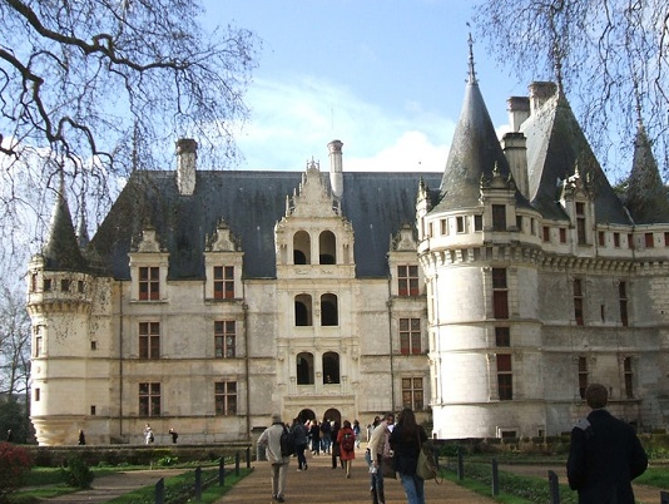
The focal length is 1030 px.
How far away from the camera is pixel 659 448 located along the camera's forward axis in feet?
107

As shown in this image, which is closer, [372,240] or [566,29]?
[566,29]

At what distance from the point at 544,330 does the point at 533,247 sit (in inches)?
139

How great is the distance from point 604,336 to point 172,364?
1796 centimetres

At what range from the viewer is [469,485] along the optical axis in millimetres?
19737

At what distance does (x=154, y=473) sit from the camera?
27.4 meters

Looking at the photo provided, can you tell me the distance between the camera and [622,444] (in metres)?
7.60

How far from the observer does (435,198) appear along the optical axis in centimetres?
4154

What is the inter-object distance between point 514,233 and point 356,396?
10091 mm

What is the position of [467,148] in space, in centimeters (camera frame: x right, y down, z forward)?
(525, -407, 4067)

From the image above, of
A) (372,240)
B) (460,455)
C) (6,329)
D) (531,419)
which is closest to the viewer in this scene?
(460,455)

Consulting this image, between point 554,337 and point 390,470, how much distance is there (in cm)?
2800

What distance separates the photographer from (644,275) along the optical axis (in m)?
43.1

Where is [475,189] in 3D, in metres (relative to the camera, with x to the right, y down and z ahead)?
(5.40, -2.37, 39.54)

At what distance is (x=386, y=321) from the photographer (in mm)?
44108

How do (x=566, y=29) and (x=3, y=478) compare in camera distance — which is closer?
(x=566, y=29)

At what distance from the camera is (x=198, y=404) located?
43136 millimetres

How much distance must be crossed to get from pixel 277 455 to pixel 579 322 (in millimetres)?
27544

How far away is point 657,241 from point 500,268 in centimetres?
838

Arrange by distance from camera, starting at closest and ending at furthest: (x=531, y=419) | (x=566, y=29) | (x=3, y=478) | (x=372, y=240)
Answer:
(x=566, y=29) → (x=3, y=478) → (x=531, y=419) → (x=372, y=240)

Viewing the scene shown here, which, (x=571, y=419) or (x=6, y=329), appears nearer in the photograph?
(x=571, y=419)

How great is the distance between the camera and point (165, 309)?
43508 millimetres

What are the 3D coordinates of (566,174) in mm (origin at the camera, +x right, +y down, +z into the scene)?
(9873, -3273, 43969)
